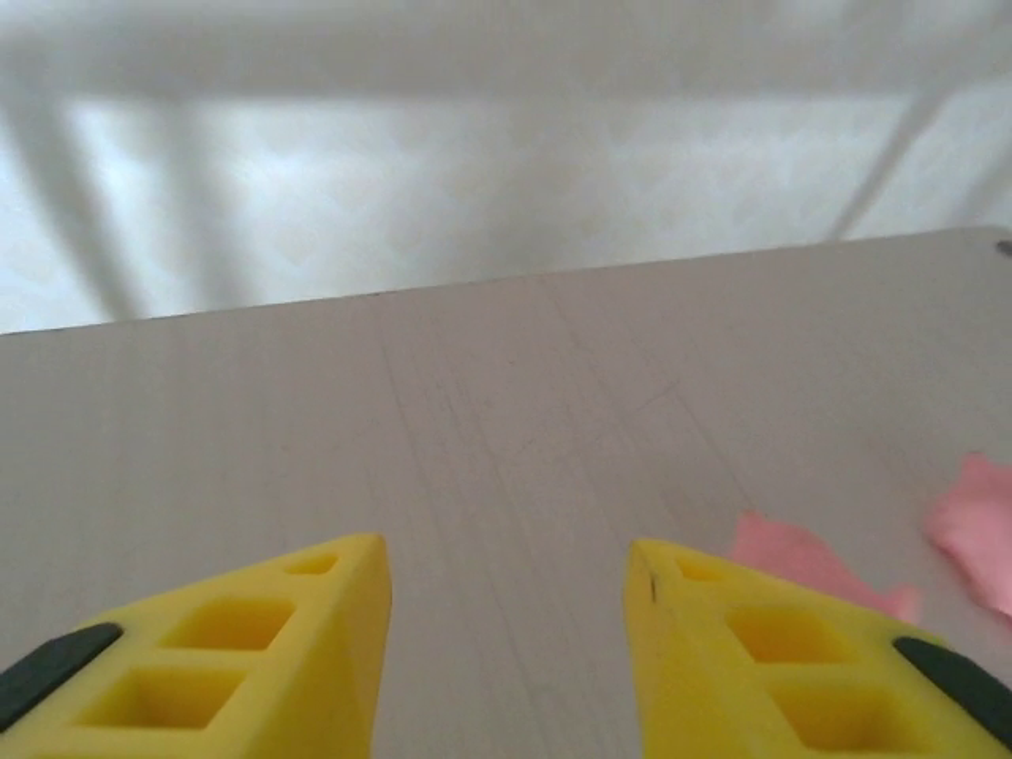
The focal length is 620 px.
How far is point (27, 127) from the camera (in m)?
0.264
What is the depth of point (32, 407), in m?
0.163
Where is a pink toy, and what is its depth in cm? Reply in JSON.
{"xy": [968, 525], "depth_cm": 16.6}
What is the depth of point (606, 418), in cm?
19.1
